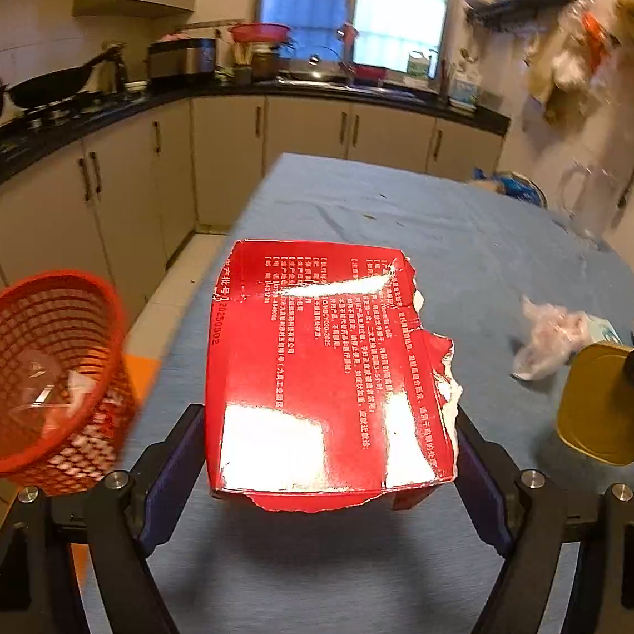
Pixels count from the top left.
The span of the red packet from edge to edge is 3.4 in.
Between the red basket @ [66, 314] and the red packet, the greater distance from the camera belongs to the red basket.
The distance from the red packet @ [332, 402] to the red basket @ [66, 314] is 12.2 in.
